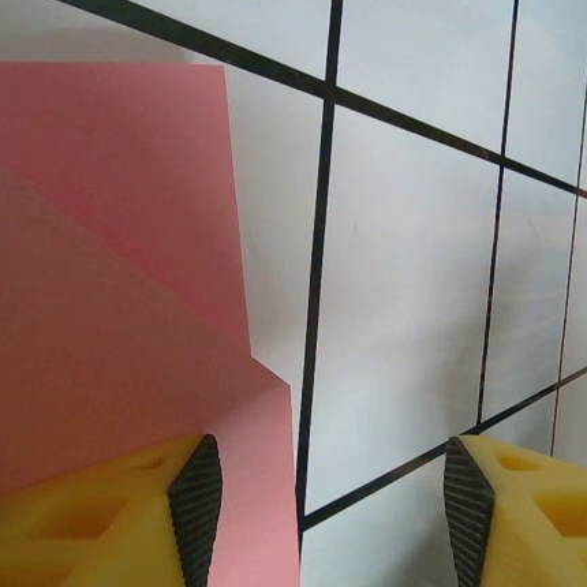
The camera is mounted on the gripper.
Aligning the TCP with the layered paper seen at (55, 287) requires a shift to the left.
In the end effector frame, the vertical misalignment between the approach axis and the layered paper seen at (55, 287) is 35 mm up.
